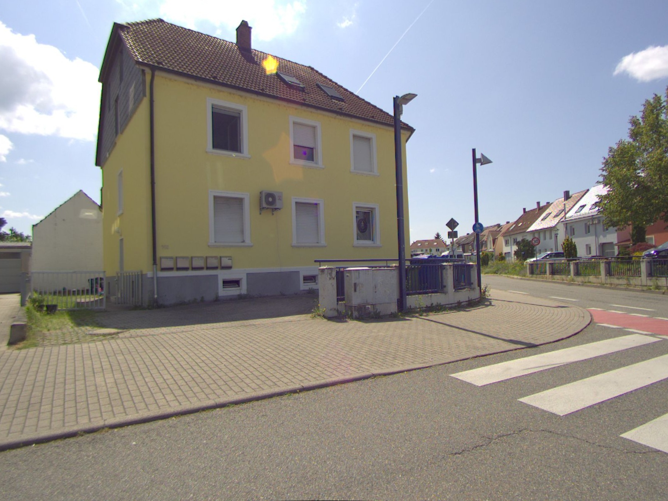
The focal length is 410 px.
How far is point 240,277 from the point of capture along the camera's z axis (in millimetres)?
14262

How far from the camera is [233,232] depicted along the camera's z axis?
14414 mm

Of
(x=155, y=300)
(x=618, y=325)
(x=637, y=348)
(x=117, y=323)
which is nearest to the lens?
(x=637, y=348)

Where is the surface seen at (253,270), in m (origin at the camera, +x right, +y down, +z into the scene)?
(-2.87, 0.69, 14.53)

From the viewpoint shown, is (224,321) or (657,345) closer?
(657,345)

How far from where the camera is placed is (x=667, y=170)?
62.8ft

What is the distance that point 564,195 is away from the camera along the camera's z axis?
70937mm

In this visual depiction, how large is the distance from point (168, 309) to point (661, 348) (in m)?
10.1

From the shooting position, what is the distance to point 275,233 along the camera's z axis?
15.2 m

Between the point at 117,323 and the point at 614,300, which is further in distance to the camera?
the point at 614,300

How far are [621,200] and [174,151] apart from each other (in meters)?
20.8

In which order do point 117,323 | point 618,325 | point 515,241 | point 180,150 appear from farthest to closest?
1. point 515,241
2. point 180,150
3. point 618,325
4. point 117,323

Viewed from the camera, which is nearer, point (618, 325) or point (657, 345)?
point (657, 345)

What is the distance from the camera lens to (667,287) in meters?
17.7

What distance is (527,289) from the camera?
17.6 metres

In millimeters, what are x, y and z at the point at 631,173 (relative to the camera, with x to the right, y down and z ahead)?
(14713, -3693, 20674)

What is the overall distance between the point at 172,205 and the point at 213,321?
6031 millimetres

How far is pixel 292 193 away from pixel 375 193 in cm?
431

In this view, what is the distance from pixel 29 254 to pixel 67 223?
2.74 meters

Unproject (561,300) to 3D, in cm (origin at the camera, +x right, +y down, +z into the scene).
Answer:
(728, 154, 1328)

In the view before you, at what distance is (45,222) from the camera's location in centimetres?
2461

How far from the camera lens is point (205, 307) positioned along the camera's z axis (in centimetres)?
1098

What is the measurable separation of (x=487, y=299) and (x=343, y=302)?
19.7ft
